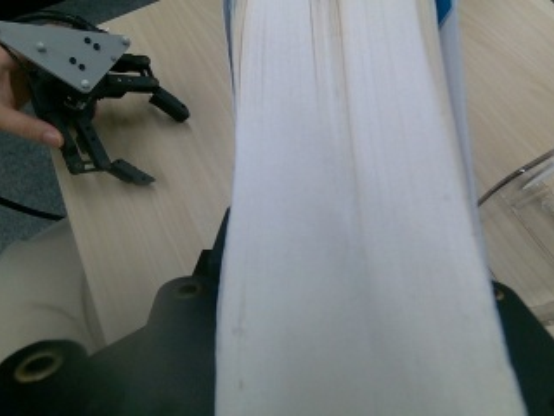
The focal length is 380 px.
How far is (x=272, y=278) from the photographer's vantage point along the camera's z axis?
0.066 meters

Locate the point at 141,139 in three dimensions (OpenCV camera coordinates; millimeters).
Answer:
(-147, -74, 407)

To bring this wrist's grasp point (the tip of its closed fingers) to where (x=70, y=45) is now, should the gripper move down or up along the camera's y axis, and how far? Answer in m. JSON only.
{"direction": "up", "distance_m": 0.126}

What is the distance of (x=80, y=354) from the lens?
6.4 cm

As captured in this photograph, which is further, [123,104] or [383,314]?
[123,104]

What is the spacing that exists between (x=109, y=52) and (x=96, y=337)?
0.307 meters

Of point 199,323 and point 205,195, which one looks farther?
point 205,195

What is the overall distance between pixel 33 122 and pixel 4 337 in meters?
0.239

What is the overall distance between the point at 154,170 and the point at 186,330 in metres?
0.346

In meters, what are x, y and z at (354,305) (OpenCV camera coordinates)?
(0.013, 0.017, 0.063)

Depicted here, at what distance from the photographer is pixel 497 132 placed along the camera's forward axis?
378 mm

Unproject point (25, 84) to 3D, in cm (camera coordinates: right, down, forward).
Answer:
(-22.2, -10.9, 33.2)

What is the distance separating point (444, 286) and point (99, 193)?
0.383 metres

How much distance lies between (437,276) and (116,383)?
0.185 ft

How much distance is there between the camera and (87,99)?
33.1 cm

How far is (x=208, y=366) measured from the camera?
0.060 meters

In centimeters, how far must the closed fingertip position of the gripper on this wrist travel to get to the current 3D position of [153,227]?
28.5

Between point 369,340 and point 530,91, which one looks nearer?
point 369,340

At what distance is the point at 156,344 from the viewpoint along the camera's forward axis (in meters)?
0.065

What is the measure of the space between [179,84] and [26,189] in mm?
1021

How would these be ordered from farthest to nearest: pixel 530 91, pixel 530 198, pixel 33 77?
pixel 530 91
pixel 530 198
pixel 33 77

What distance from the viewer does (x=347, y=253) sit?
0.067m

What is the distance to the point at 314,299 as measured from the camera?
0.210 ft

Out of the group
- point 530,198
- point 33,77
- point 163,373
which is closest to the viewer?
point 163,373

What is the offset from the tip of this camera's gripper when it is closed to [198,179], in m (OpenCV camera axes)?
(-0.090, -0.035, 0.271)

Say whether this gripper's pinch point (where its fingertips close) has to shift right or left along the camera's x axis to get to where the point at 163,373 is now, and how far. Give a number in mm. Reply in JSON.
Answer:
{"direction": "left", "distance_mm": 27}

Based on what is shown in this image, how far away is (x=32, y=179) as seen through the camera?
47.40 inches
